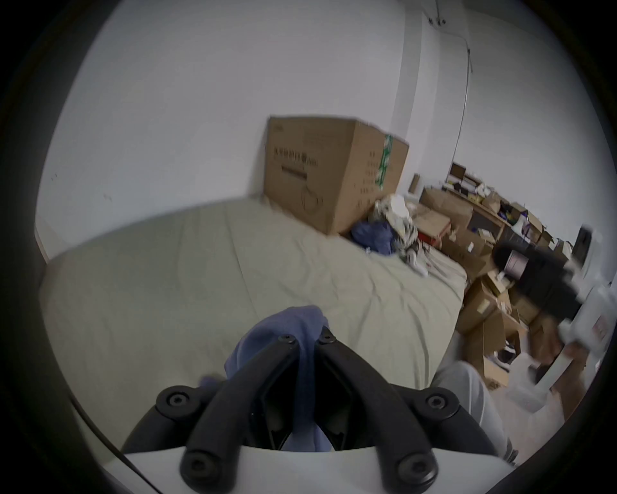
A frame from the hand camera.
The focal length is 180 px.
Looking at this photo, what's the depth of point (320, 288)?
I'd say 522 millimetres.

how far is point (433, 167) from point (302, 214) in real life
I'd say 2453 millimetres.

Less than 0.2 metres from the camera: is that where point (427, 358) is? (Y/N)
N.

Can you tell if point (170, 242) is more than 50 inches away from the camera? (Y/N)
N.

